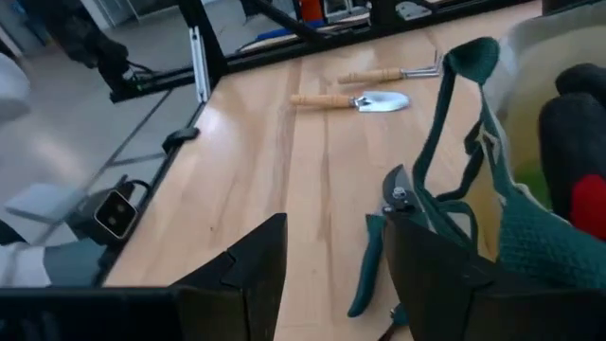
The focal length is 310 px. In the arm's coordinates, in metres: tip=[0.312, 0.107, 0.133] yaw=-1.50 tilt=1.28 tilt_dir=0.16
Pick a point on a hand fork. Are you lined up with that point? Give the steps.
Hand fork: at (393, 72)
Where the gripper would land if it went straight down: below the picture
Gap right in the picture ≈ 0.089 m
Gap up in the picture ≈ 0.379 m
Picture right, in the arm's axes = (cos(yaw), sin(yaw)) = (cos(-1.50), sin(-1.50)) = (0.071, -0.997)
Picture up, in the arm's axes = (-sin(yaw), cos(yaw)) = (0.997, 0.071)
Move = gap right × picture right + gap up × picture up = 0.089 × (0.071, -0.997) + 0.379 × (0.997, 0.071) = (0.384, -0.062) m
New position = tip + move = (0.312, 0.107) + (0.384, -0.062) = (0.696, 0.045) m
Distance to move = √(0.384² + (-0.062)²) = 0.389 m
Lined up (within 0.02 m)? 0.389 ≥ 0.02, so no
